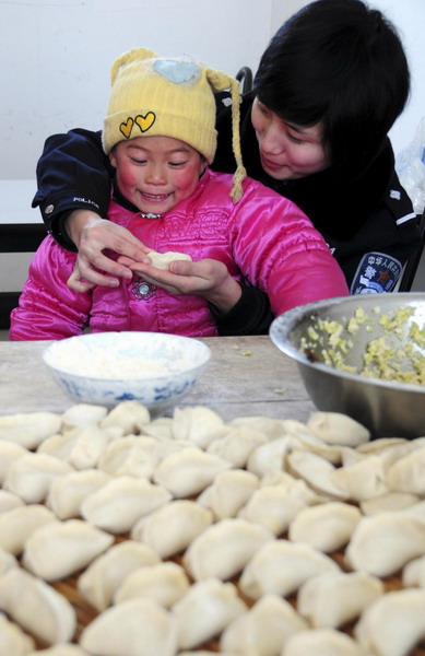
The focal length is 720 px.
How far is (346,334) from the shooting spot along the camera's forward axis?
3.32ft

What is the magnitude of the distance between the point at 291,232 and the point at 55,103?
10.0 feet

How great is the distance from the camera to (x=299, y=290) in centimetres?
139

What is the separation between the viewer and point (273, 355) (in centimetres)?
117

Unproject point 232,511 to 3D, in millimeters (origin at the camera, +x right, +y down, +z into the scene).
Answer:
(18, 165, 652)

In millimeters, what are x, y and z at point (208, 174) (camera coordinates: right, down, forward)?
(-10, -343, 1615)

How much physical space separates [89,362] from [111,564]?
1.36ft

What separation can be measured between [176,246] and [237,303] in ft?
0.69

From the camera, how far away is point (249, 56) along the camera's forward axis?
14.0ft

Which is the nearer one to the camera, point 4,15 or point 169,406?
point 169,406

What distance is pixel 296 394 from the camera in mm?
1019

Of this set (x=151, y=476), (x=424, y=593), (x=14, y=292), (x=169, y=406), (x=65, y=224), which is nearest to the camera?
(x=424, y=593)

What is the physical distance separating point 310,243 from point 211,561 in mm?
999

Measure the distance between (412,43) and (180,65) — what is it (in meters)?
1.51

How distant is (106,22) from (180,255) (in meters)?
3.18

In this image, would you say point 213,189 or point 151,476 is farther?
point 213,189

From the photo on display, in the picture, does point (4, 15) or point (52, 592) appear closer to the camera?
point (52, 592)

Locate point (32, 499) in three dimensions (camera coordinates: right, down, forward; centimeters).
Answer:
(-17, 16, 68)

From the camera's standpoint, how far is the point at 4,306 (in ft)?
12.0

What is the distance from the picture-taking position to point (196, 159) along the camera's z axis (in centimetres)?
151

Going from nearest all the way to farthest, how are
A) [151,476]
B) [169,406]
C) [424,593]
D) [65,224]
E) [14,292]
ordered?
[424,593] → [151,476] → [169,406] → [65,224] → [14,292]

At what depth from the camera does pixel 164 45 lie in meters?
4.17

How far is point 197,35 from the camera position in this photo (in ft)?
13.7
